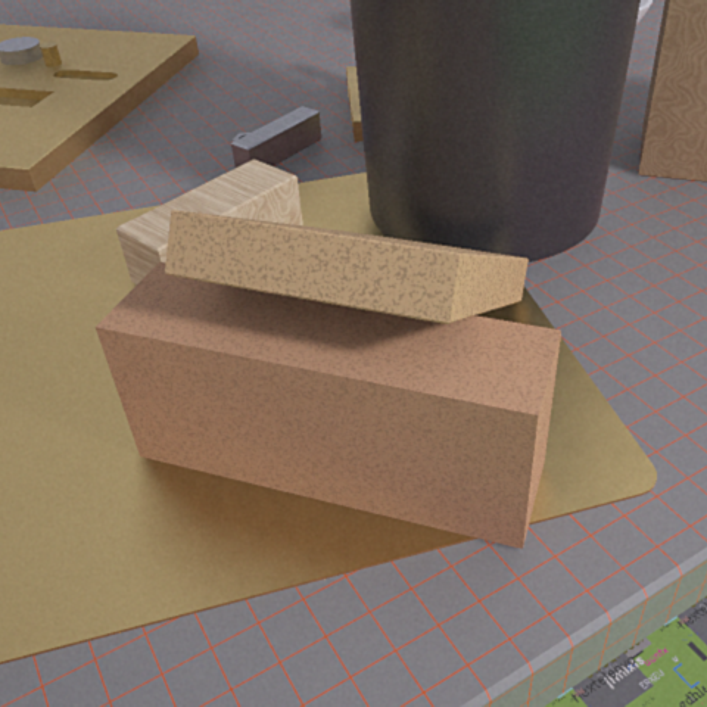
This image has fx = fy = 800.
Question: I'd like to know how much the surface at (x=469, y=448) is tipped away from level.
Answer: 90°

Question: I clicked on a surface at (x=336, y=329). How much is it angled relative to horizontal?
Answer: 0°

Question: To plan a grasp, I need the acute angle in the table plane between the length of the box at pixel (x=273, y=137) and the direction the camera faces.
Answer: 42°

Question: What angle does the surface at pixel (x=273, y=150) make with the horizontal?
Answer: 90°

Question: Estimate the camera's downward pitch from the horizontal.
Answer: 40°

